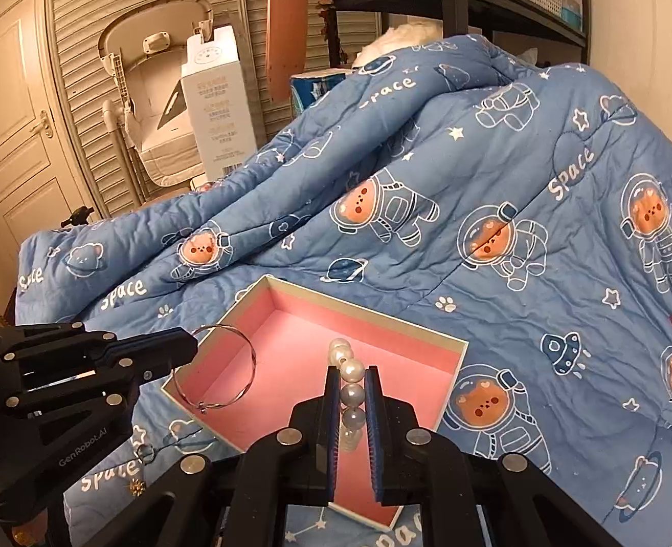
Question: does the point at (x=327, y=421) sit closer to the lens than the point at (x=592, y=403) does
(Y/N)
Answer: Y

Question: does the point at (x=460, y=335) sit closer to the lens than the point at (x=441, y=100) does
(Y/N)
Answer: Y

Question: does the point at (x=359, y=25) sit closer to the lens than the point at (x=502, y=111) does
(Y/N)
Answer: N

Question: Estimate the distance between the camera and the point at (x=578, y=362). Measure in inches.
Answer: 9.3 in

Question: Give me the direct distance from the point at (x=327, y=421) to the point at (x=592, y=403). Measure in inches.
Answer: 10.9 in

